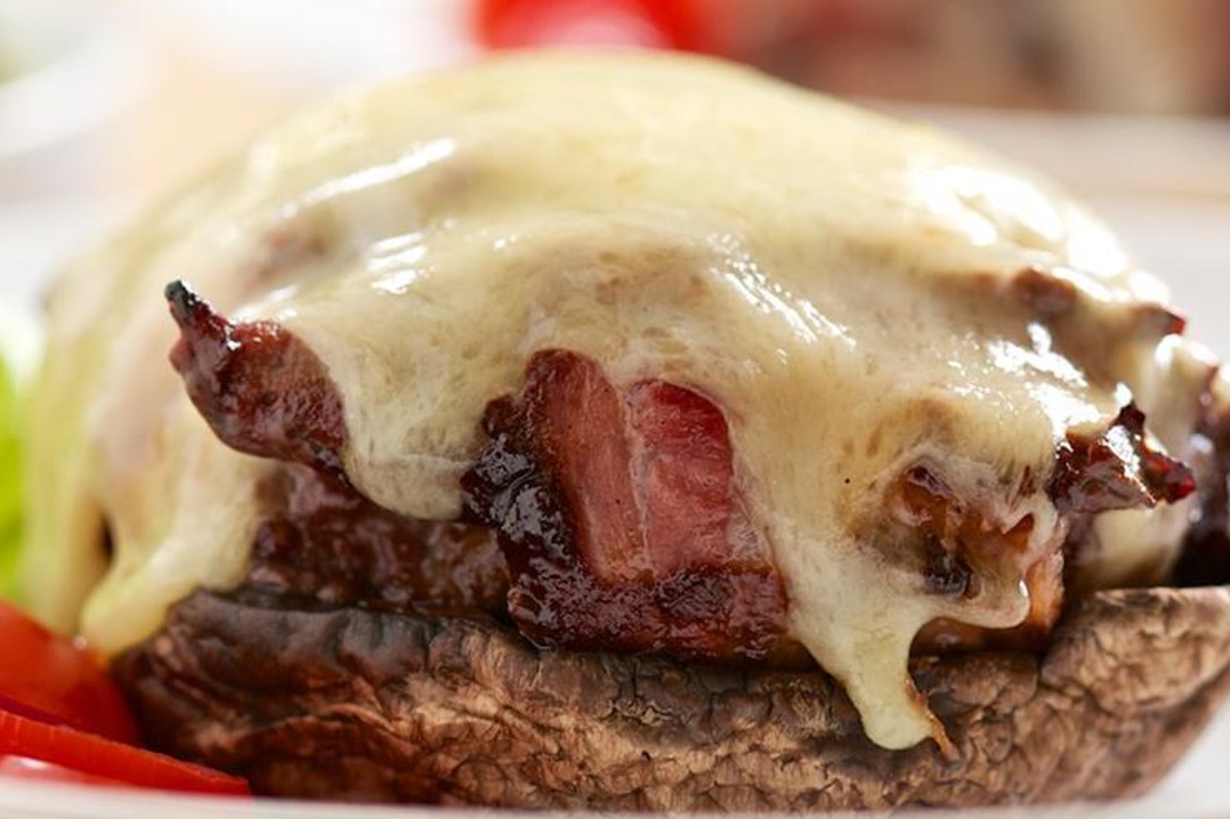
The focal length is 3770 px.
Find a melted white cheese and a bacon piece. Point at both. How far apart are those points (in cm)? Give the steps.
Melted white cheese: pixel (630, 285), depth ≈ 31.5 cm
Bacon piece: pixel (623, 517), depth ≈ 31.3 cm
Difference across the image ≈ 1.9 cm
Depth difference = 31.5 - 31.3 = 0.2 cm
Straight-line distance = √(difference across the image² + depth difference²) = √(1.9² + 0.2²) = 1.9 cm
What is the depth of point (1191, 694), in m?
0.332
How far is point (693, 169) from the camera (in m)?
0.328
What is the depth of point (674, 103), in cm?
34.3
